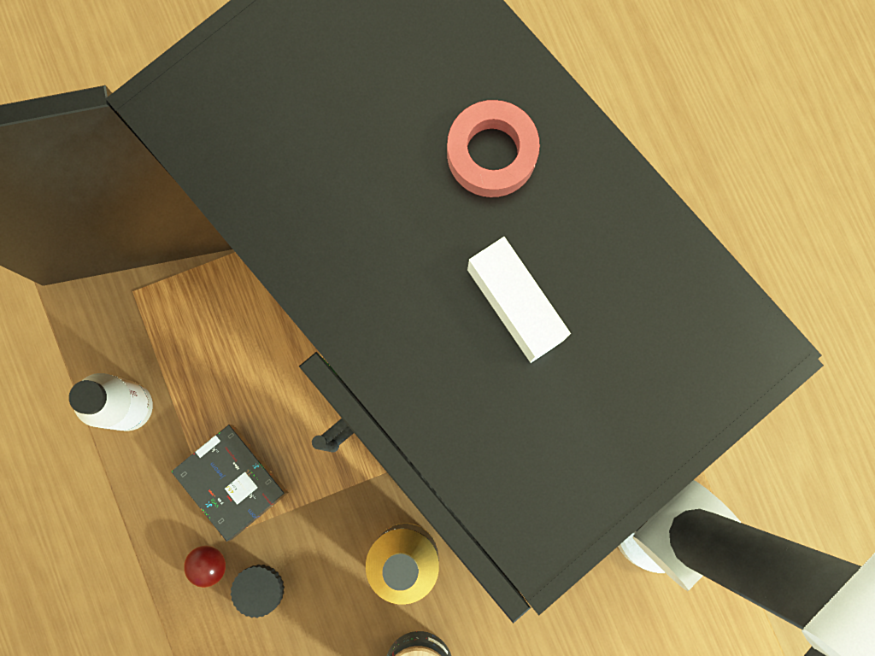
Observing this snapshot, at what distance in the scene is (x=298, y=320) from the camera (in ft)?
2.19

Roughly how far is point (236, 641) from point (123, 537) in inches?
31.21

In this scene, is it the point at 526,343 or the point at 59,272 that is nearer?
the point at 526,343

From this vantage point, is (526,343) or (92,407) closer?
(526,343)

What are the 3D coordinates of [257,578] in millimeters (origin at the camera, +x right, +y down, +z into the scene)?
(-173, 241, 1056)

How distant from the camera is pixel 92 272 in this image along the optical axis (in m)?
1.10

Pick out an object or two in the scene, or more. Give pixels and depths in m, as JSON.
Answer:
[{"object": "cap", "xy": [257, 591], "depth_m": 1.054}, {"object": "box", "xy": [229, 482], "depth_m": 1.062}]

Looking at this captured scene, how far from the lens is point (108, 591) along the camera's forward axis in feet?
5.87

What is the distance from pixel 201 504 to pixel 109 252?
256mm

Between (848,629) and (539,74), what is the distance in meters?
0.37

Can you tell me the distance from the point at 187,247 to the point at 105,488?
864 millimetres

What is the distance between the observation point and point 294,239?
26.48 inches

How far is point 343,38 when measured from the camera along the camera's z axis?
689mm

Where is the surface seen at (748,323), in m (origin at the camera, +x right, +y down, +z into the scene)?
(0.189, -0.003, 0.667)

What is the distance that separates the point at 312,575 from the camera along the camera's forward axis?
1.08 m

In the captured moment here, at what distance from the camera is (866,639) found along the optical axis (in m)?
0.56

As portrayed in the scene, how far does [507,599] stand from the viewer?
64.5 centimetres

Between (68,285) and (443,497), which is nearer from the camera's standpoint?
(443,497)
